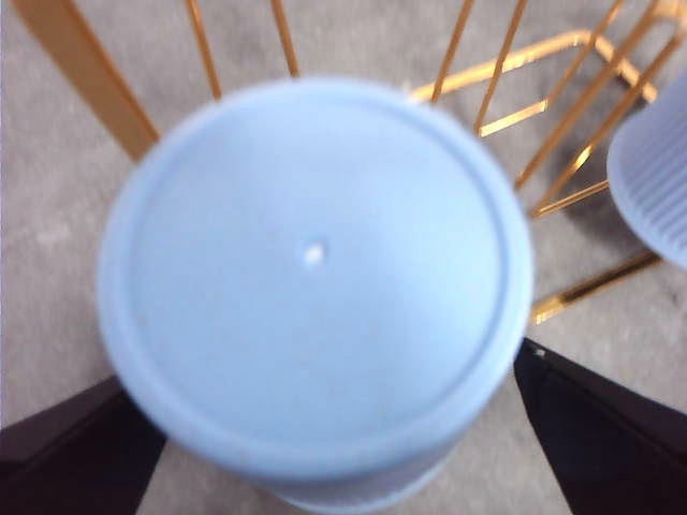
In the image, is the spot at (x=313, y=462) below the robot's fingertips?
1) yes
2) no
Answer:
1
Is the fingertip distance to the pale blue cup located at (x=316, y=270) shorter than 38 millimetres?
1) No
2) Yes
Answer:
1
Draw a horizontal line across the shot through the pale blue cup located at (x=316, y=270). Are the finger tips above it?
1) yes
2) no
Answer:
2
